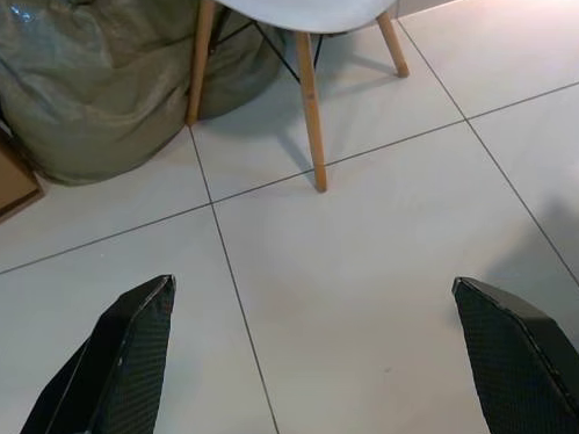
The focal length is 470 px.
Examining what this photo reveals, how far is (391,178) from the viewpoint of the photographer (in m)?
0.961

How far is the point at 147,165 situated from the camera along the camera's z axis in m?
1.043

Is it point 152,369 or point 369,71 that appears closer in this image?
point 152,369

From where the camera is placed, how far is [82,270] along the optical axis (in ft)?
3.066

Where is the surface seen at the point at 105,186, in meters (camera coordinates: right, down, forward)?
(-0.410, -0.068, 1.031)

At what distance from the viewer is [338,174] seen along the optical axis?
0.978 metres

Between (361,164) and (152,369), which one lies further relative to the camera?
(361,164)

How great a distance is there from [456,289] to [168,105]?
87.7 cm

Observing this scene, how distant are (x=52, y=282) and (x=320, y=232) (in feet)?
1.799

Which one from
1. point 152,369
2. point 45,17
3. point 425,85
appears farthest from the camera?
point 425,85

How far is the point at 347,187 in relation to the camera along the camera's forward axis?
0.962 metres

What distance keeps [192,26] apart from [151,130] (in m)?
0.212

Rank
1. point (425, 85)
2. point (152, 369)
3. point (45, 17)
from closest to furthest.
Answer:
point (152, 369), point (45, 17), point (425, 85)

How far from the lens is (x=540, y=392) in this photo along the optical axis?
75 millimetres

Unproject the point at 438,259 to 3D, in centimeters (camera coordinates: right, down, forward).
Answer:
(27.3, 7.9, 87.0)

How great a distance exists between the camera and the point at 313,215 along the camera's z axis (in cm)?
94.0

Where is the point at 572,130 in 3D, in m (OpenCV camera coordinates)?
(0.572, -0.174, 0.965)

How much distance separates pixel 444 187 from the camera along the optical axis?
93.8 cm

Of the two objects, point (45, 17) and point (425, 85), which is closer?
point (45, 17)

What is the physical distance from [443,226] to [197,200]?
0.497 m

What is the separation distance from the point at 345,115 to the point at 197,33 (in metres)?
0.361

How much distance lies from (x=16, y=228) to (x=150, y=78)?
1.525 feet

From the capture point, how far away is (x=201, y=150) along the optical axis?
104.8 cm
